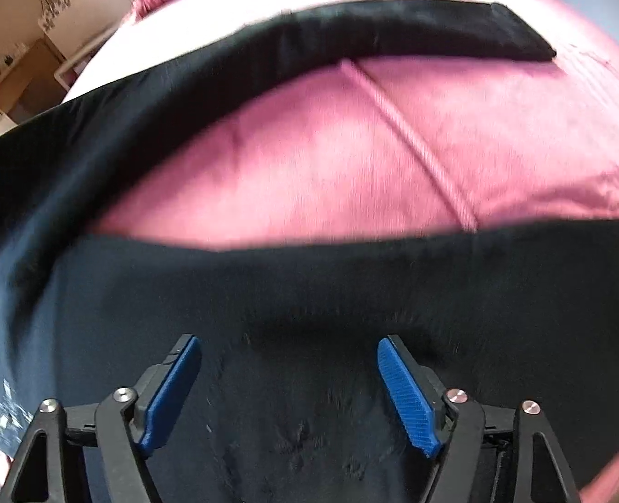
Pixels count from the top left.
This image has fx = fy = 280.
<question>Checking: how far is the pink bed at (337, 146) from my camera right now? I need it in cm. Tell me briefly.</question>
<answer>The pink bed at (337, 146) sits about 17.8 cm away.</answer>
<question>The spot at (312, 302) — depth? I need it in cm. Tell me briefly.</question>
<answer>14.0 cm, roughly.</answer>
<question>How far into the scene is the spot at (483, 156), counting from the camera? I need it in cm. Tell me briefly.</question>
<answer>The camera is 16.0 cm from the spot at (483, 156).</answer>
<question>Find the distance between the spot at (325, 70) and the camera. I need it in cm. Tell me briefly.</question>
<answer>20.4 cm.</answer>
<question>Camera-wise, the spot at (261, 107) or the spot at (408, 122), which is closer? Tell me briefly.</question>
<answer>The spot at (408, 122) is nearer.</answer>
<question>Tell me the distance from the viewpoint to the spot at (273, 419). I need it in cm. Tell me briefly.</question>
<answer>I'd say 12.2 cm.</answer>
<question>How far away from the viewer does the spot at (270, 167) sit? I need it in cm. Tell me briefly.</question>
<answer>The depth is 18.4 cm.</answer>
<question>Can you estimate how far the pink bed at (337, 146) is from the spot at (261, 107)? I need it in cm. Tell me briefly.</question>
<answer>About 7.6 cm.</answer>
